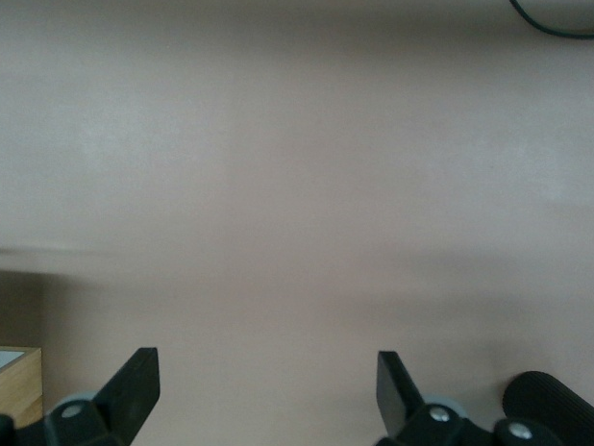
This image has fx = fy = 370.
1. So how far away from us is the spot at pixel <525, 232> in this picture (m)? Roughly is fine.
The spot at pixel <525, 232> sits about 0.54 meters away.
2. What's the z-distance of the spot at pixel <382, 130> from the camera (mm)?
Depth: 519 millimeters.
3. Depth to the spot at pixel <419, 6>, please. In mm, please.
Around 502 millimeters.
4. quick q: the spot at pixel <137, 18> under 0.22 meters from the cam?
nope
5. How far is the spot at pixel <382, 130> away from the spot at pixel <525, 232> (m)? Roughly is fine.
Just about 0.26 meters.
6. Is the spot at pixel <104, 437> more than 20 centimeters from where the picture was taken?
nope
